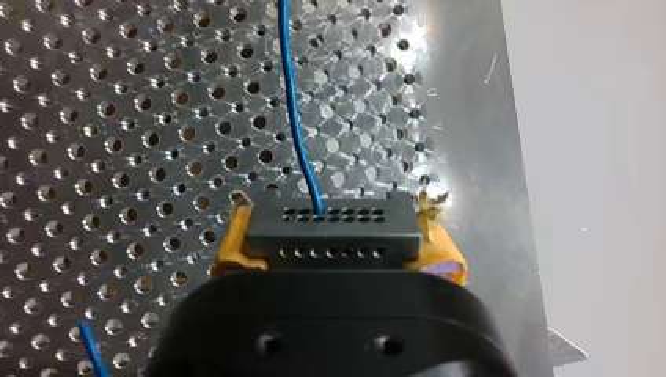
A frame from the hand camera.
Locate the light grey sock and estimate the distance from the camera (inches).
I'd need a view that shows the light grey sock, and this one doesn't.
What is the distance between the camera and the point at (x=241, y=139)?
10.6 in.
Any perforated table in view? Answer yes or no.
Yes.
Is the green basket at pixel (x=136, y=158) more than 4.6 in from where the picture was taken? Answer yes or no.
I don't see the green basket anywhere in the frame.
